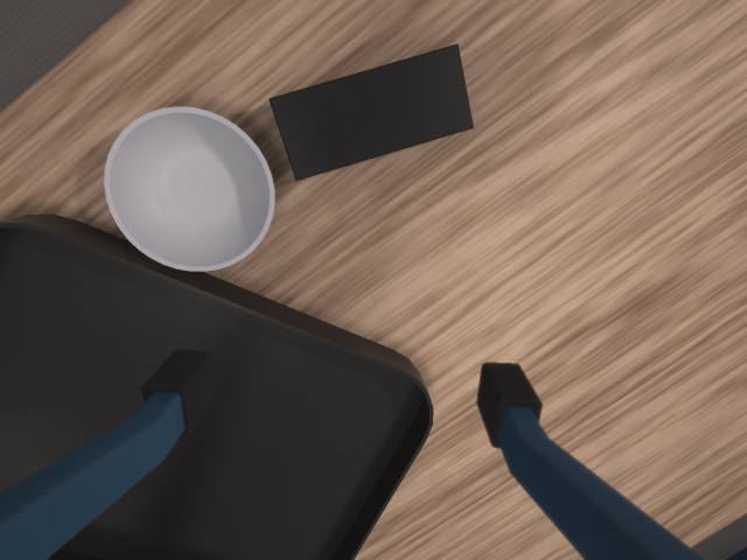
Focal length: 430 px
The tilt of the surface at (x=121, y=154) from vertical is 26°.
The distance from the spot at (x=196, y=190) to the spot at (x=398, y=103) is 13.6 centimetres.
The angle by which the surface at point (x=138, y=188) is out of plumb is 43°.
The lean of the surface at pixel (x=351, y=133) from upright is 90°.
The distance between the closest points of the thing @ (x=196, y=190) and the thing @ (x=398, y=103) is 1.2 centimetres.
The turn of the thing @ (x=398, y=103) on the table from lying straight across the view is 16°.
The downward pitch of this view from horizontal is 71°.
